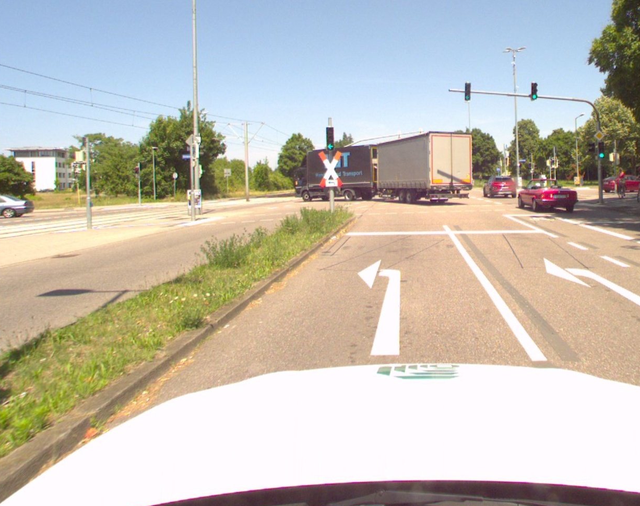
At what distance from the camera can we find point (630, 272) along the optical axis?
7.18 metres

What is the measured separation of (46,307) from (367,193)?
29.9 m

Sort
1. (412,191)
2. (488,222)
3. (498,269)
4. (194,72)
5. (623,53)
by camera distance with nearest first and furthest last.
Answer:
(498,269)
(488,222)
(623,53)
(194,72)
(412,191)

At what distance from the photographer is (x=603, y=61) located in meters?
18.0

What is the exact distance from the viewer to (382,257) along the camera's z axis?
9677 mm

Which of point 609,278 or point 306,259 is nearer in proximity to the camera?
point 609,278

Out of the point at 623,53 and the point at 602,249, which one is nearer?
the point at 602,249

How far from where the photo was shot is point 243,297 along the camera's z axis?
653 cm

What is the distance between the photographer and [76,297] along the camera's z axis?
764 cm

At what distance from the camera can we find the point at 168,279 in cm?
877

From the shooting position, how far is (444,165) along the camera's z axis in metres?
24.8

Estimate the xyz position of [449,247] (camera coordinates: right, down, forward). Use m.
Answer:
(2.77, -0.10, 10.54)

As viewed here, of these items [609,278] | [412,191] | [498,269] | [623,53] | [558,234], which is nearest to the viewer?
[609,278]

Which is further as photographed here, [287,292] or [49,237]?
[49,237]

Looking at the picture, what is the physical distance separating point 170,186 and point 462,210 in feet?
134

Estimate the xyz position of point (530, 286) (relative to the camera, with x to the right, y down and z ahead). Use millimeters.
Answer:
(2863, 462, 6609)

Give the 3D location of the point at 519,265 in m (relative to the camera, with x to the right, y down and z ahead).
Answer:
(3.36, 0.23, 8.19)

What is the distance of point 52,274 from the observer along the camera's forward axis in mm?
9811

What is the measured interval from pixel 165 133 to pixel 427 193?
3465cm

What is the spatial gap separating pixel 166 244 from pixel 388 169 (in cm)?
1874

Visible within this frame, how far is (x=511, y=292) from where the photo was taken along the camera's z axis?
6.32 m

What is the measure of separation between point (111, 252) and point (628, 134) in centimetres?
5750

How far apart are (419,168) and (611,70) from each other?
35.0 ft
